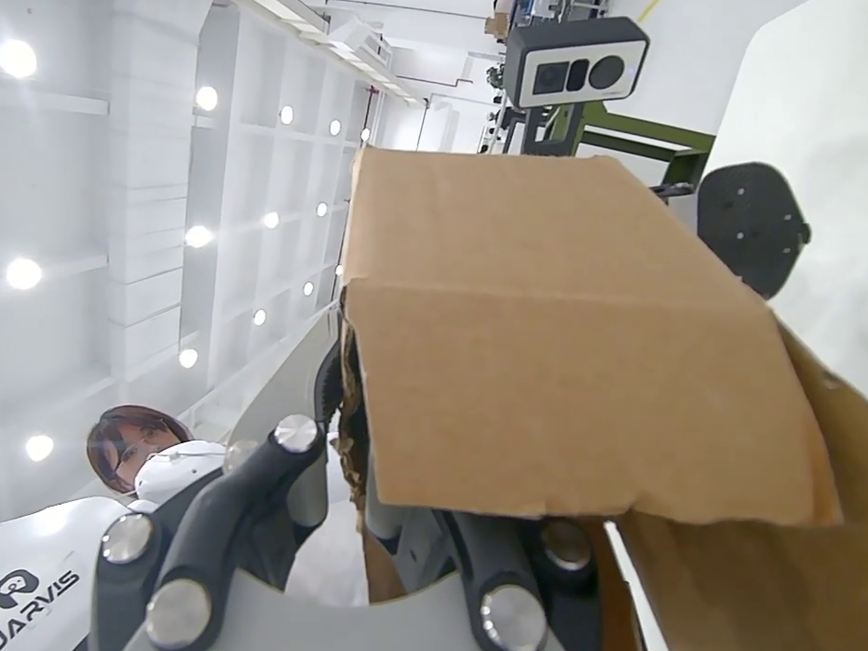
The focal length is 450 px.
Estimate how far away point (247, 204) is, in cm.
520.0
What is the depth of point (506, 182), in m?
0.116
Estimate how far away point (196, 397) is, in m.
5.249
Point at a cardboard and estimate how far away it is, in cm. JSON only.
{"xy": [554, 329], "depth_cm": 7.8}
